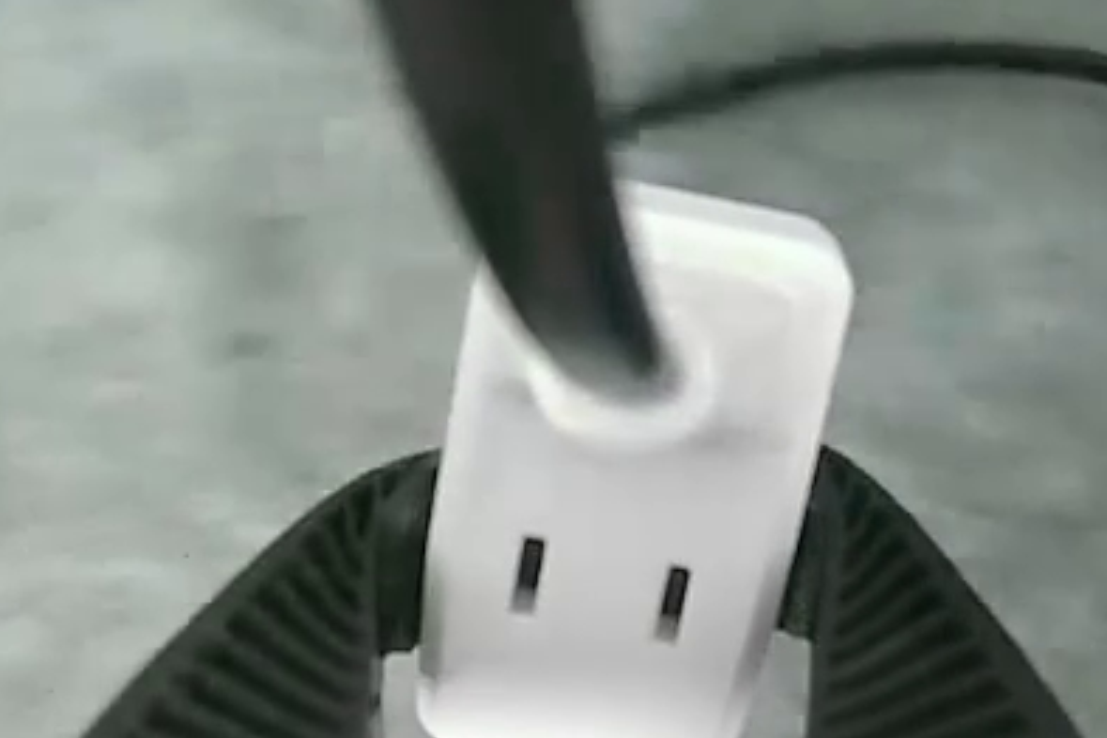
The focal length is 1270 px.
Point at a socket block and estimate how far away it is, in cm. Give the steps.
Position in the image: (635, 573)
Endpoints: (440, 463), (795, 539)
Span in the image = √((795 − 440)² + (539 − 463)²) = 363 px
True span ≈ 3.3 cm
Distance from the camera = focal length × true span / span in the image = 1270 × 3.3 / 363 = 11.5 cm
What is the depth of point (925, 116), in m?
0.172
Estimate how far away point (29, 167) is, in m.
0.177
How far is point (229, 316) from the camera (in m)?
0.181
